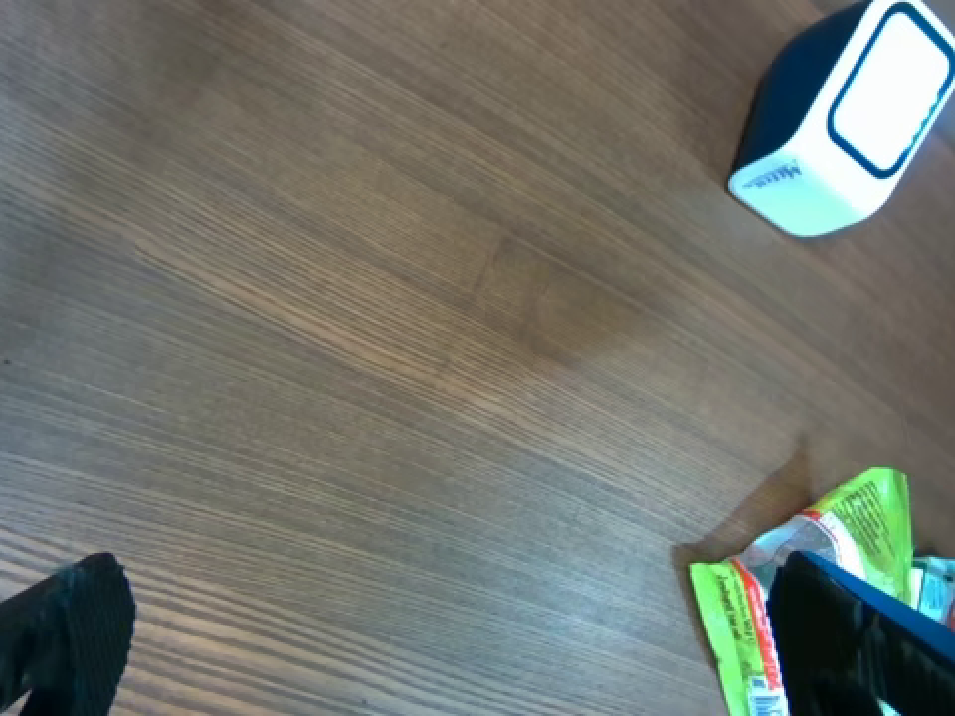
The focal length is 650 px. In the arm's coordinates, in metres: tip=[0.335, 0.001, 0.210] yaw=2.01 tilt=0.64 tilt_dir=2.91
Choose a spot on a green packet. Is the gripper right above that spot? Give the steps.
Green packet: at (854, 528)
Where the gripper would land: (250, 443)
Gap right in the picture: about 0.377 m
Gap up in the picture: about -0.065 m
Picture right, in the arm's axes = (cos(yaw), sin(yaw)) = (cos(2.01), sin(2.01)) = (-0.425, 0.905)
Picture up, in the arm's axes = (-sin(yaw), cos(yaw)) = (-0.905, -0.425)
Move = gap right * picture right + gap up * picture up = 0.377 * (-0.425, 0.905) + (-0.065) * (-0.905, -0.425) = (-0.101, 0.369) m
Target = tip + move = (0.335, 0.001) + (-0.101, 0.369) = (0.234, 0.370) m
Length of the move = sqrt((-0.101)^2 + 0.369^2) = 0.383 m
Lined up (within 0.02 m)? 0.383 >= 0.02, so no
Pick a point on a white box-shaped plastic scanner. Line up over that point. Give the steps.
White box-shaped plastic scanner: at (858, 86)
Where the gripper would land: (250, 443)
Gap right in the picture: about 0.324 m
Gap up in the picture: about 0.203 m
Picture right, in the arm's axes = (cos(yaw), sin(yaw)) = (cos(2.01), sin(2.01)) = (-0.425, 0.905)
Picture up, in the arm's axes = (-sin(yaw), cos(yaw)) = (-0.905, -0.425)
Move = gap right * picture right + gap up * picture up = 0.324 * (-0.425, 0.905) + 0.203 * (-0.905, -0.425) = (-0.321, 0.207) m
Target = tip + move = (0.335, 0.001) + (-0.321, 0.207) = (0.014, 0.208) m
Length of the move = sqrt((-0.321)^2 + 0.207^2) = 0.382 m
Already lined up (within 0.02 m)? 0.382 >= 0.02, so no
